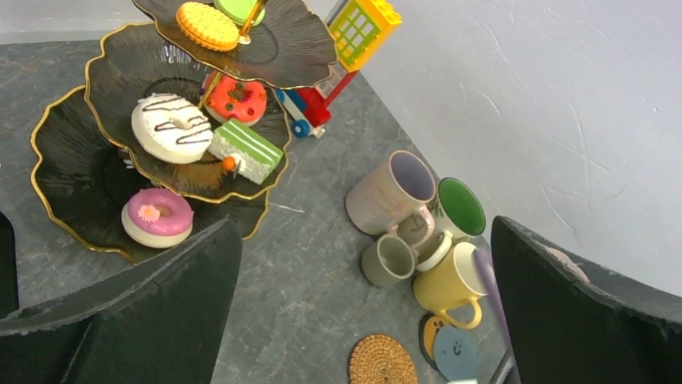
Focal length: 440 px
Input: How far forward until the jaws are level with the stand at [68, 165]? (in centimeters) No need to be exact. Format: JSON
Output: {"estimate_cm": 20}
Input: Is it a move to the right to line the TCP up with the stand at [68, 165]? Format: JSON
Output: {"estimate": false}
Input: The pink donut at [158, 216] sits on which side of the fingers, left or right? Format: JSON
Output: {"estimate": "left"}
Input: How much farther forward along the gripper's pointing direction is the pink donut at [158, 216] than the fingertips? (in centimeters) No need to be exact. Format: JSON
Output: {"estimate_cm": 16}
